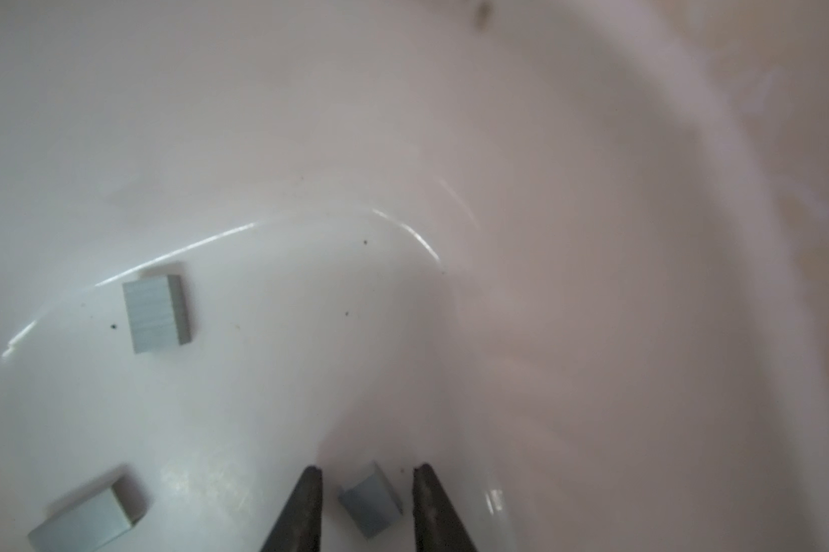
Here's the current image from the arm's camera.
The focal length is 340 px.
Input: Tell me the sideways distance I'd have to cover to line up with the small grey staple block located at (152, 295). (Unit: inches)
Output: I need to move sideways to line up with the small grey staple block located at (152, 295), and the move is 2.2in to the left.
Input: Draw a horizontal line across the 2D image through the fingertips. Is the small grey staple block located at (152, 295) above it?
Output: Yes.
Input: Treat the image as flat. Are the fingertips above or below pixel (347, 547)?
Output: The fingertips appear above pixel (347, 547) in the image.
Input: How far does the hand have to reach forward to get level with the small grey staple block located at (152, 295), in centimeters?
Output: The approach-axis offset between the TCP and the small grey staple block located at (152, 295) is 1.9cm.
